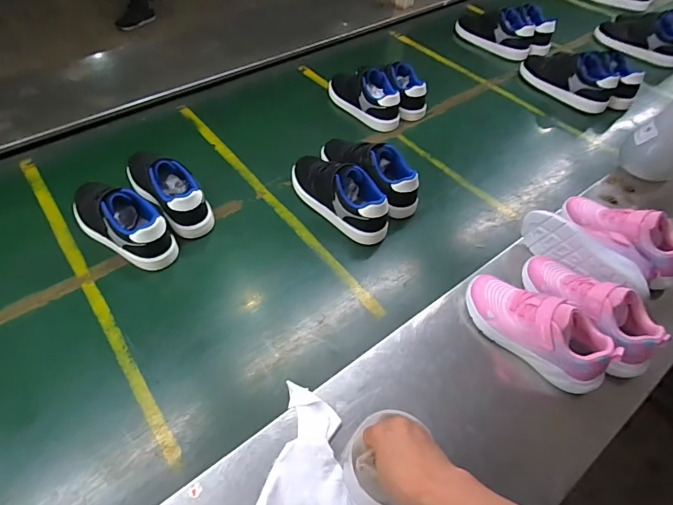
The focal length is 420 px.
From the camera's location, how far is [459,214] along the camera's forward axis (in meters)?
0.799

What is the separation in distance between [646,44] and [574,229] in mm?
875

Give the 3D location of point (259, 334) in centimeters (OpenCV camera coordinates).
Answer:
(-11.7, 12.4, 61.8)

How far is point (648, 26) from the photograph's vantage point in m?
1.150

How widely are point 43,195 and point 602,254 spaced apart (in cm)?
94.3

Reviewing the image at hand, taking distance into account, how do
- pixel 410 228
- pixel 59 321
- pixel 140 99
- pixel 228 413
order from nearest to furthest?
pixel 228 413 < pixel 59 321 < pixel 410 228 < pixel 140 99

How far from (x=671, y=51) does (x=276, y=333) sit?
1.235m

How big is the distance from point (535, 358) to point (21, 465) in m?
0.658

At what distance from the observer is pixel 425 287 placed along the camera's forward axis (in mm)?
669

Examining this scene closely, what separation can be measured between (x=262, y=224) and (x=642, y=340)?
573 mm

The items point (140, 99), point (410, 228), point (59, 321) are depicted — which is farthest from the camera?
point (140, 99)

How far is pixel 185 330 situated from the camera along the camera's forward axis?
2.031 feet

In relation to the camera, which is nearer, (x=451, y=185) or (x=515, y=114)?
(x=451, y=185)

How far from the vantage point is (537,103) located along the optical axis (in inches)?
41.10

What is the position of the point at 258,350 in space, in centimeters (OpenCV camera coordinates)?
(-11.6, 14.3, 60.3)

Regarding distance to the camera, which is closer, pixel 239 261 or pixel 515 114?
pixel 239 261

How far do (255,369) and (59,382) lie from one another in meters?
0.264

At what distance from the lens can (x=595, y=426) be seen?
0.561 m

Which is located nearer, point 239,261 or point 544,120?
point 239,261

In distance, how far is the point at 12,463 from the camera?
1.552ft

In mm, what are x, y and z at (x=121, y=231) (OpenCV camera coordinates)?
(-342, -33, 638)

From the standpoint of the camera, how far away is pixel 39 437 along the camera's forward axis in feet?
1.627

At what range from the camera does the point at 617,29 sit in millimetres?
1246
